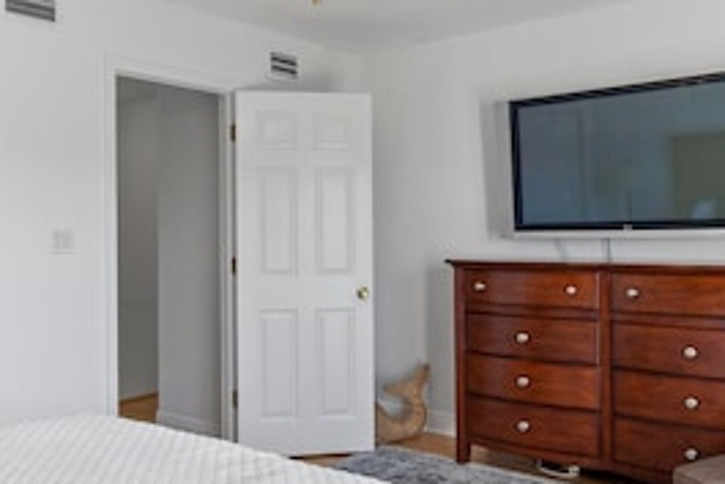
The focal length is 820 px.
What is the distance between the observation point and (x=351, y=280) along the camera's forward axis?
4340mm

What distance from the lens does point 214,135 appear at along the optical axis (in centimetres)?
455

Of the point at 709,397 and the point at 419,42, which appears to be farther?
the point at 419,42

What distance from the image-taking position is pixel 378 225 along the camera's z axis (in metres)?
4.96

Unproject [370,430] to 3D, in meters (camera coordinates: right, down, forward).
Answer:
(0.03, 0.99, 4.36)

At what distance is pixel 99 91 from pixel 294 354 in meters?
1.65

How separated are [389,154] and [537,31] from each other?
1128 millimetres

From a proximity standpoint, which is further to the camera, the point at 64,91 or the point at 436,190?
the point at 436,190

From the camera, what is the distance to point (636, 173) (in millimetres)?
3818

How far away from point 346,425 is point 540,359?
3.67 feet

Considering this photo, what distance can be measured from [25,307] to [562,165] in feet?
8.42

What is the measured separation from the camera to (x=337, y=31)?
4.46 meters

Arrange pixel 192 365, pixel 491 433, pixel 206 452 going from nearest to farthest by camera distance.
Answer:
pixel 206 452
pixel 491 433
pixel 192 365

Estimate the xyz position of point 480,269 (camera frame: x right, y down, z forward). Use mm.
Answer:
(559, 126, 3984)

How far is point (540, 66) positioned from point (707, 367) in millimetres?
1781

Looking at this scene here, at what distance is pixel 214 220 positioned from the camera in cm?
455

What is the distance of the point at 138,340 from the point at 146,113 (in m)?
1.64

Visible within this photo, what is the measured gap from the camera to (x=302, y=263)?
4278mm

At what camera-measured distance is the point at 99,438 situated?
2022 millimetres

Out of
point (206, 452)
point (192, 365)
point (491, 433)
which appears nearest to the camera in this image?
point (206, 452)

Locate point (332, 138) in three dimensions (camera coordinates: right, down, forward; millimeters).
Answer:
(-169, -560, 4330)

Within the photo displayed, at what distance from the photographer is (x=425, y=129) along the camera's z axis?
4762 millimetres
